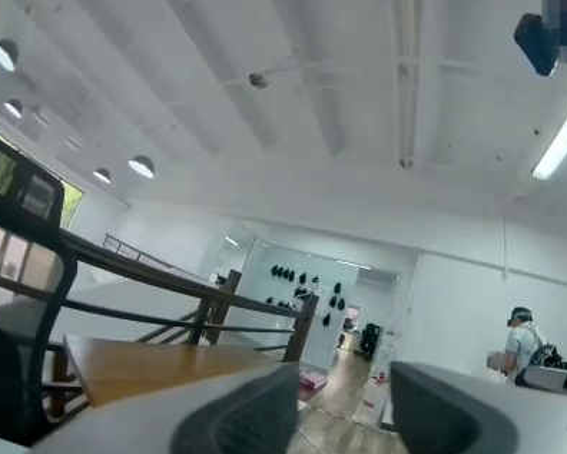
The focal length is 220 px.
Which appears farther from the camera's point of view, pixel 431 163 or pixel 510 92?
pixel 431 163

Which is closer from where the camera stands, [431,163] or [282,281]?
[431,163]

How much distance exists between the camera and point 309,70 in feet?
7.997

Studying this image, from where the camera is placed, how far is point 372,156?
314.1 cm

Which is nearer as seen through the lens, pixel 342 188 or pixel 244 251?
pixel 342 188

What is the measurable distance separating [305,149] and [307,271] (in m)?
2.602

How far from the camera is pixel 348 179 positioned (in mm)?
3111

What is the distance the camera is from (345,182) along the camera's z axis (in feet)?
10.178

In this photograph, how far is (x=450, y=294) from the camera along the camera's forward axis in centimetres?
184.4

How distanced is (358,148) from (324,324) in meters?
3.449

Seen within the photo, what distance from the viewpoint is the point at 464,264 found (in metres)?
1.909

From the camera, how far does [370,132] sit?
2.861 meters

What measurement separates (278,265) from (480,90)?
490.4 centimetres

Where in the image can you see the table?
(152,363)

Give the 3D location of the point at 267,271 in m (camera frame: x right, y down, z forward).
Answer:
(-0.419, 1.067, 5.274)

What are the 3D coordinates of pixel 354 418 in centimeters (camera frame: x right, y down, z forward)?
(65.0, 210.0, 171.8)

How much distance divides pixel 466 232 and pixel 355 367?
4094 millimetres

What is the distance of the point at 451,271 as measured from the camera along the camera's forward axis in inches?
76.62
